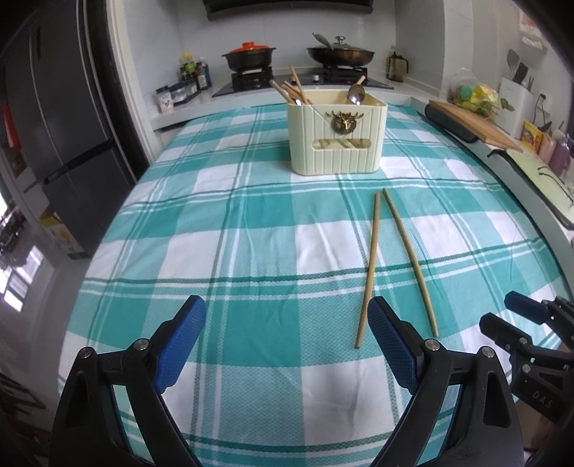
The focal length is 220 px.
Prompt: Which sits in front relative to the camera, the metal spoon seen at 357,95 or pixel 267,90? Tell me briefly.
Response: The metal spoon seen at 357,95, by the look of it.

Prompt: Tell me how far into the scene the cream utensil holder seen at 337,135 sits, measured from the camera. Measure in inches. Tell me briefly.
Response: Roughly 12.1 inches from the viewpoint.

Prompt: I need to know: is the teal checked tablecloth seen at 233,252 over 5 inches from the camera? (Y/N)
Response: Y

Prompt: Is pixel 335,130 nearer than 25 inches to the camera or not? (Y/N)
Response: Y

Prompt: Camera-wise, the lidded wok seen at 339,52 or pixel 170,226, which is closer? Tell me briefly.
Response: It's pixel 170,226.

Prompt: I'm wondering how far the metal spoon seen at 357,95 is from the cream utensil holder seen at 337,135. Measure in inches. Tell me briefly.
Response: Approximately 5.0 inches.

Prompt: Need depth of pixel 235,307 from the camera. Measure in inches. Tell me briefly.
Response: Approximately 8.5 inches.

